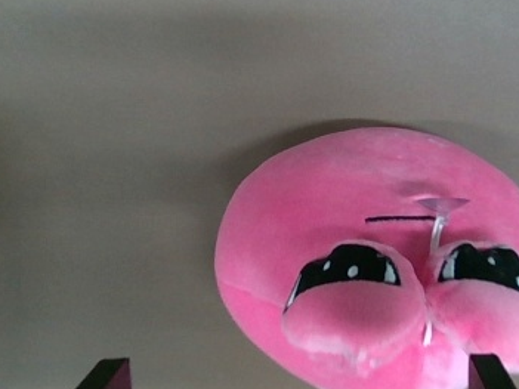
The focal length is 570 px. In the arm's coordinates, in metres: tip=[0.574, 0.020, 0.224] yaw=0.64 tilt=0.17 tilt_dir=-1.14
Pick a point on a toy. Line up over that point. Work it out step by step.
Toy: pixel (380, 258)
Going straight down, the gripper lands at: (321, 220)
Offset right in the picture ≈ 0.025 m
Offset up in the picture ≈ -0.001 m
Picture right, in the arm's axes = (cos(yaw), sin(yaw)) = (cos(0.64), sin(0.64)) = (0.802, 0.597)
Picture up, in the arm's axes = (-sin(yaw), cos(yaw)) = (-0.597, 0.802)
Move = offset right · picture right + offset up · picture up = 0.025 · (0.802, 0.597) + (-0.001) · (-0.597, 0.802) = (0.021, 0.014) m
Target = tip + move = (0.574, 0.020) + (0.021, 0.014) = (0.595, 0.034) m
Distance to move = √(0.021² + 0.014²) = 0.025 m
Lined up already (within 0.02 m)? 0.025 ≥ 0.02, so no
